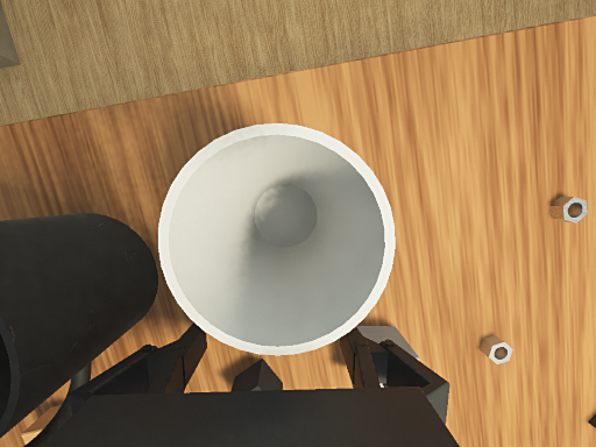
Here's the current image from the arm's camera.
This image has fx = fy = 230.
need distance point 14,190 to the nut @ 499,353
[1] 211 mm [2] 123 mm [3] 364 mm [4] 71 mm
Answer: [3] 364 mm
is the cup @ 278,241 nearer to camera compared to the mug @ 64,305
[1] No [2] Yes
Answer: [1] No
How far away from the viewer does the nut @ 499,353 sit?
[1] 100 mm [2] 57 mm [3] 176 mm
Answer: [3] 176 mm
Would point 475,194 be farther from the viewpoint than point 12,119?
[1] No [2] Yes
Answer: [1] No
Let me check the distance from point 12,119 to the mug @ 64,305.
[1] 1061 mm [2] 1534 mm
Answer: [2] 1534 mm
